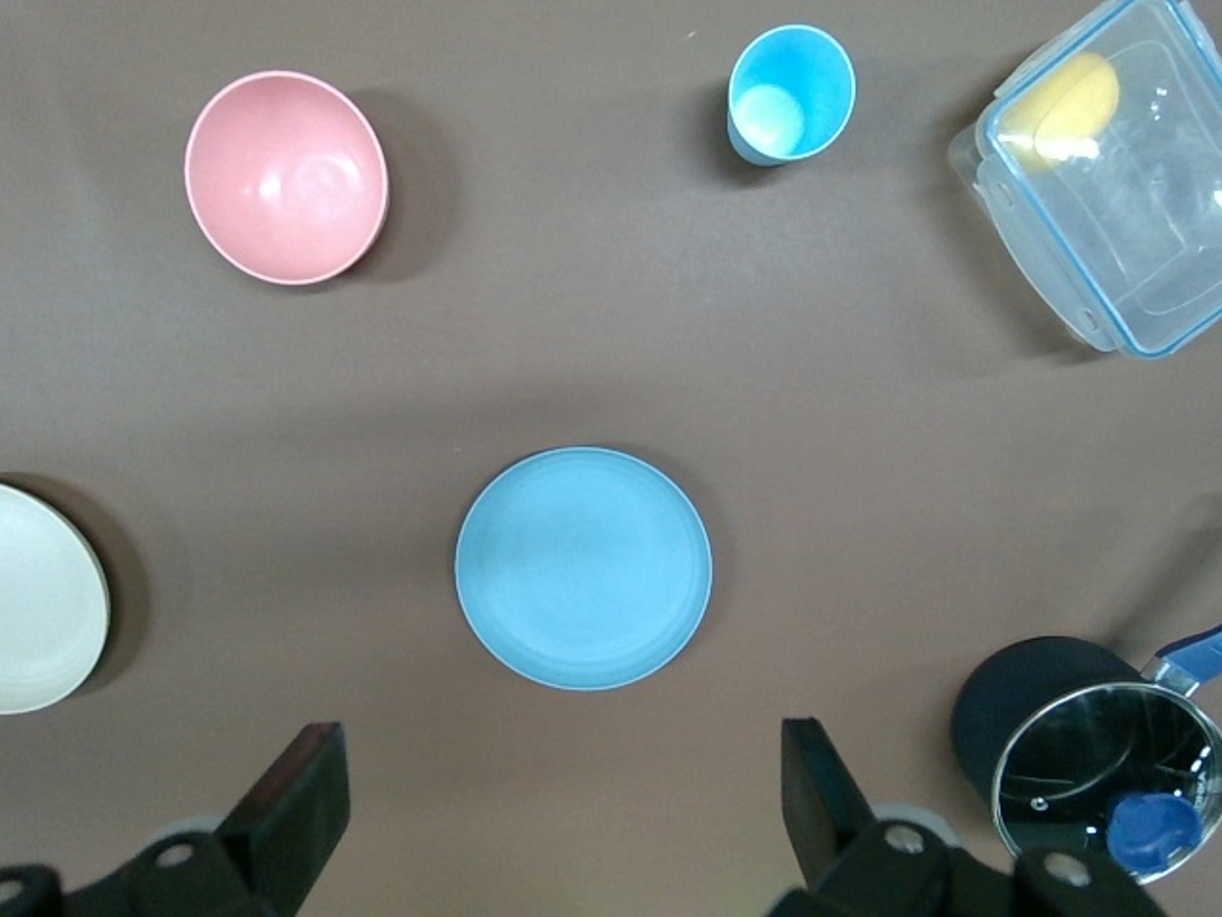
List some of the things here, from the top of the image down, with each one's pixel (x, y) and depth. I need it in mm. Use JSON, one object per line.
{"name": "blue cup", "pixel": [791, 92], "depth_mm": 517}
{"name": "yellow food item", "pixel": [1060, 119], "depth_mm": 470}
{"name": "clear plastic container", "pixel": [1096, 163], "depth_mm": 478}
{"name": "pink bowl", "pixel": [287, 178], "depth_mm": 529}
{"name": "blue plate", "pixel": [577, 568], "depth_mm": 593}
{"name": "white plate", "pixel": [54, 595], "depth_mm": 588}

